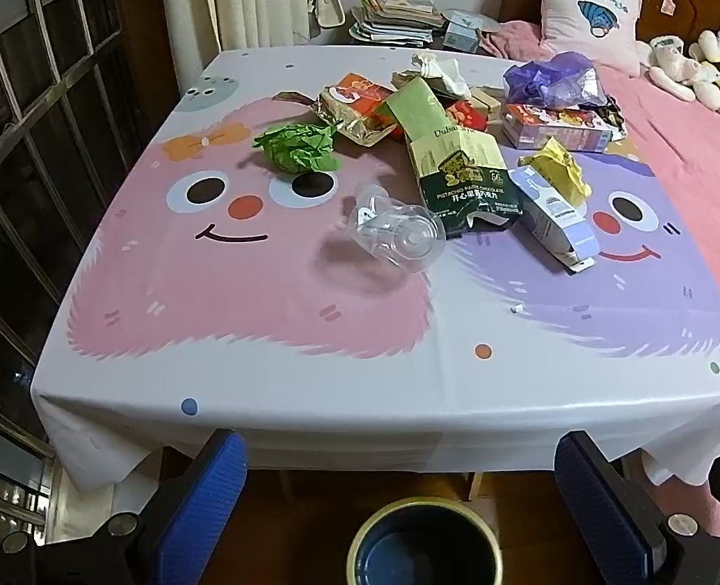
- Answer this for the image: the yellow wrapper at [558, 167] closer to the camera than the dark blue bin at [424, 567]? (Y/N)
- Y
- Answer this for the image: the pale blue carton at [556, 218] closer to the camera than the crumpled green paper at [300, 147]? (Y/N)
- Y
- Answer this for the image: the dark green chocolate box at [462, 173] closer to the camera than pixel [519, 428]? (Y/N)
- N
- Answer this for the image: pixel [317, 476] closer to the camera than the table at [257, 375]? (Y/N)
- N
- Answer this for the image: the purple bag at [552, 79] closer to the camera than pixel [515, 451]? (Y/N)
- N
- Answer this for the image: pixel [133, 328] closer to the camera than pixel [636, 240]? (Y/N)
- Y
- What's the distance to pixel [696, 329] from the camera position? Give it in mm. Roughly is fine.
- ~288mm
